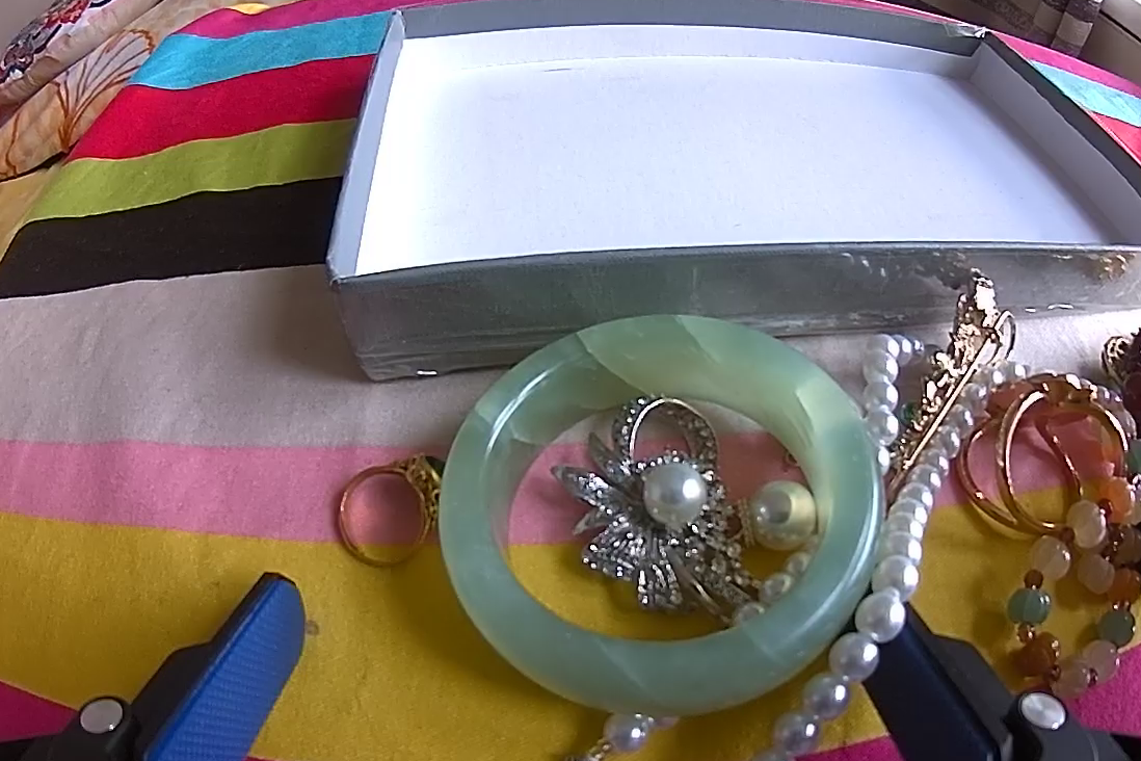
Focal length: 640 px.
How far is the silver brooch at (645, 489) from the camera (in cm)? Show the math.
Real span ≈ 4.2 cm
Endpoints: (618, 410), (687, 610)
Span in pixels = sqrt((687 - 618)^2 + (610 - 410)^2) = 212 px
Depth = focal length * real span / span in pixels = 640 * 4.2 / 212 = 12.7 cm
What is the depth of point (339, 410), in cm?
14.1
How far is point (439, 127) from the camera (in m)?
0.209
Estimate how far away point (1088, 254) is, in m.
0.140
